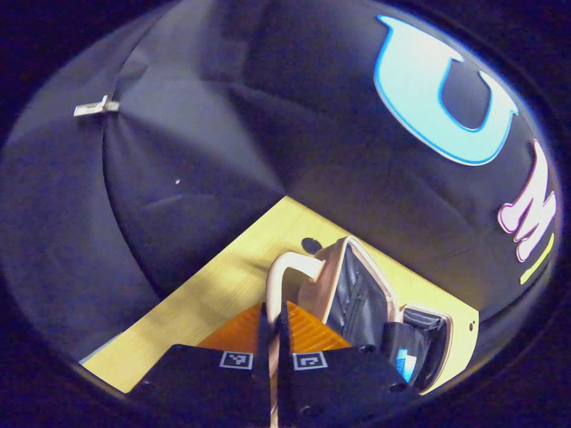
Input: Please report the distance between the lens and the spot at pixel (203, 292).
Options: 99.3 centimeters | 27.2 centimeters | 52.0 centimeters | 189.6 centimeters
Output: 27.2 centimeters
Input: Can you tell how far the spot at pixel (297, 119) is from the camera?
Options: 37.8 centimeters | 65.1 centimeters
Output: 37.8 centimeters
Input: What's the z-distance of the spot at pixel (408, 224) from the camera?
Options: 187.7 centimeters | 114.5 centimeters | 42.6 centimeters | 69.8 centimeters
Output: 42.6 centimeters
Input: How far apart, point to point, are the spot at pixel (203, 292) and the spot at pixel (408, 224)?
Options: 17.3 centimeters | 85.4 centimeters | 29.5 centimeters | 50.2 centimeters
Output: 50.2 centimeters
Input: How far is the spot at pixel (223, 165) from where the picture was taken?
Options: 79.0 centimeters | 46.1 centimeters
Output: 46.1 centimeters
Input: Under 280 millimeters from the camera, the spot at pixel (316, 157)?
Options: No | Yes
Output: No
